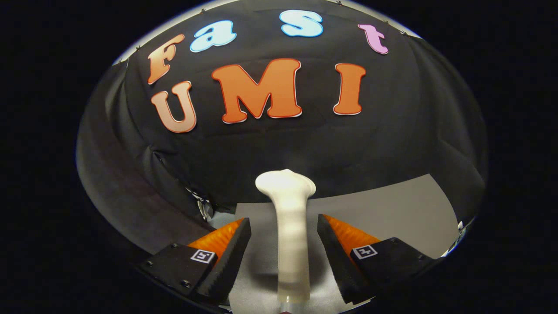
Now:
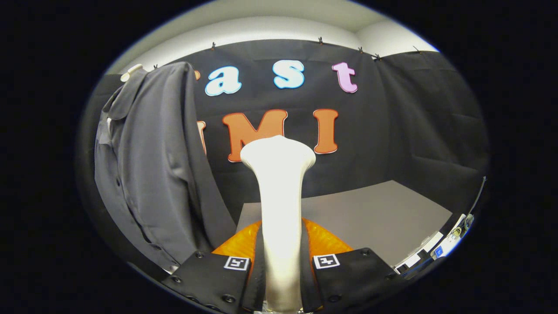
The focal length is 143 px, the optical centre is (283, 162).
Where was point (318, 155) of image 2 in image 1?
[336, 118]
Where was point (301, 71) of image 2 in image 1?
[319, 22]
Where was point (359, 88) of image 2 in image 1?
[390, 52]
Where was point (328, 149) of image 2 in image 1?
[350, 110]
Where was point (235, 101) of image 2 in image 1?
[228, 53]
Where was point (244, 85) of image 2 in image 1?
[240, 34]
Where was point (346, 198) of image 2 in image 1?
[375, 198]
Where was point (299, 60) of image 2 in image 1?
[315, 12]
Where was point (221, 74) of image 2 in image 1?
[210, 29]
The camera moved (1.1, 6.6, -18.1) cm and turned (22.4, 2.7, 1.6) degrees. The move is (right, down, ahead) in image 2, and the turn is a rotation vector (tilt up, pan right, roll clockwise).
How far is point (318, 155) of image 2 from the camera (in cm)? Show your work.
In image 1: (336, 118)
Lens distortion: too large to triangulate
Depth ≈ 95.0 cm
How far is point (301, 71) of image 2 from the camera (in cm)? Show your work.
In image 1: (319, 22)
Lens distortion: too large to triangulate
Depth ≈ 76.5 cm
